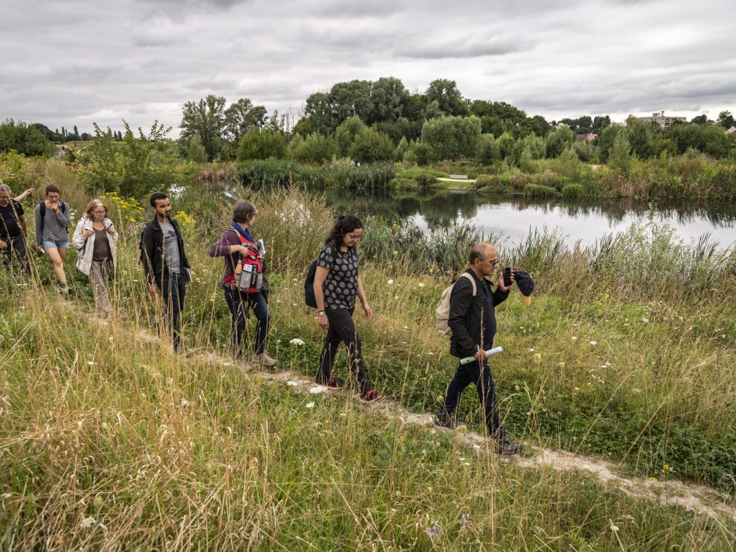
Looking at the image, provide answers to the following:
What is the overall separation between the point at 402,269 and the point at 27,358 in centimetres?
697

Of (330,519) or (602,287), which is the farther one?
(602,287)

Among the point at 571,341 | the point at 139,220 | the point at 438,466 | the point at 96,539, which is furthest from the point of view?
the point at 139,220

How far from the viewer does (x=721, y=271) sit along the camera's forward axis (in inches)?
352

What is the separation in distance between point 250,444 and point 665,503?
2.61 metres

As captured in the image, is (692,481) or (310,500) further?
(692,481)

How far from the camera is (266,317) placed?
15.8 feet

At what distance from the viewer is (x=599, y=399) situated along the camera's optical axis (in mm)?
4594

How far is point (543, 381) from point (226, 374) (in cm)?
282

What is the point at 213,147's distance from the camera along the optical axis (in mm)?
68379

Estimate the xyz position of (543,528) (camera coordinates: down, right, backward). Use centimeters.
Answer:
(130, 91, -261)

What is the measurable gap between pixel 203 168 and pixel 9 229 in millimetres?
42090

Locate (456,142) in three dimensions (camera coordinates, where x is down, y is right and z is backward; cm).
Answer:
(-1254, 827, -4718)

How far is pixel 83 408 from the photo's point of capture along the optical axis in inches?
95.1

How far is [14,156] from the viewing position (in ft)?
48.8

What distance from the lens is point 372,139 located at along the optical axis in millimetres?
44964

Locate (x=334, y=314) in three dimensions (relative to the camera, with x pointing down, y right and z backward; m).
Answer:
(0.34, -0.29, -4.35)

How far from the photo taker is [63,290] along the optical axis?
584 centimetres

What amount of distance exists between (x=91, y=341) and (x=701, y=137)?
54598 millimetres

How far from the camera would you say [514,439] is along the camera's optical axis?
404 cm

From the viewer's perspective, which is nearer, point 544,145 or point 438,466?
point 438,466

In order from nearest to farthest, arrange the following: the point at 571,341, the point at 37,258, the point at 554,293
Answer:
the point at 571,341 → the point at 37,258 → the point at 554,293

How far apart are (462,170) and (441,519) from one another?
43.8 m
